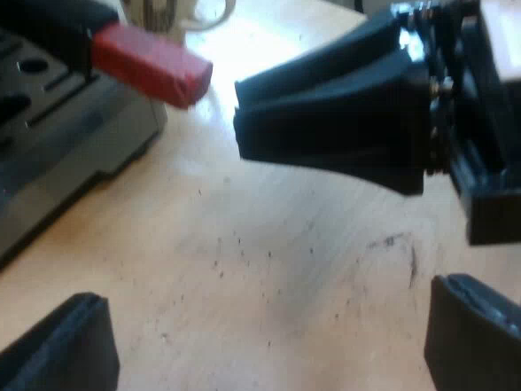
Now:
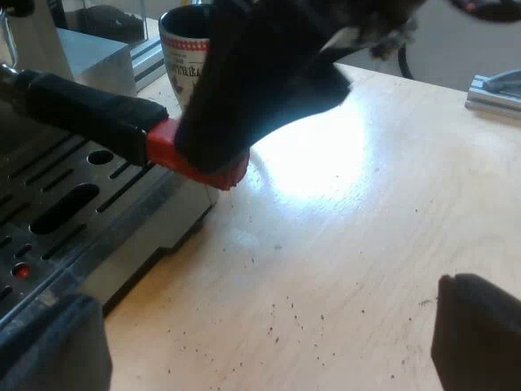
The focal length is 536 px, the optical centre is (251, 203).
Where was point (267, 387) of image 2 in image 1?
[208, 321]
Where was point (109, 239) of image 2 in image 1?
[40, 157]
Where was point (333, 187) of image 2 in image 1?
hidden
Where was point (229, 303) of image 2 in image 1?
[172, 235]
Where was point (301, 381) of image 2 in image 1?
[244, 317]
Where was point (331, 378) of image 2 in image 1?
[275, 315]
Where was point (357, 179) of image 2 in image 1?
hidden
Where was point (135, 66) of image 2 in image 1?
out of view
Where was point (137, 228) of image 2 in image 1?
[74, 147]
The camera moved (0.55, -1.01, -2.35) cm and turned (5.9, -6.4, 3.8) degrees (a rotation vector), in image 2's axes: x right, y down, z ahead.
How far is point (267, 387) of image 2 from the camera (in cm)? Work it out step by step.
Same point in image 1: (208, 321)
Lens distortion: small
With the camera's turn undone = (208, 321) rotated by (-5.9, 6.4, -3.8) degrees = (278, 381)
Disparity in x = 278 - 267 = 11 px
Pixels from centre = 278 - 251 = 27 px
Depth = (focal length * move right - pixels from centre * move ahead) / disparity = (536 * 0.55 - 27 * (-2.35)) / 11 = (294.8 - (-63.45)) / 11 = 358.25 / 11 = 32.6 cm
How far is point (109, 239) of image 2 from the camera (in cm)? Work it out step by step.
Same point in image 1: (40, 157)
Lens distortion: small
With the camera's turn undone = (40, 157) rotated by (-5.9, 6.4, -3.8) degrees = (106, 225)
Disparity in y = 225 - 239 = -14 px
Pixels from centre = 225 - 203 = 22 px
Depth = (focal length * move down - pixels from centre * move ahead) / disparity = (536 * (-1.01) - 22 * (-2.35)) / (-14) = (-541.36 - (-51.7)) / (-14) = -489.66 / (-14) = 35.0 cm
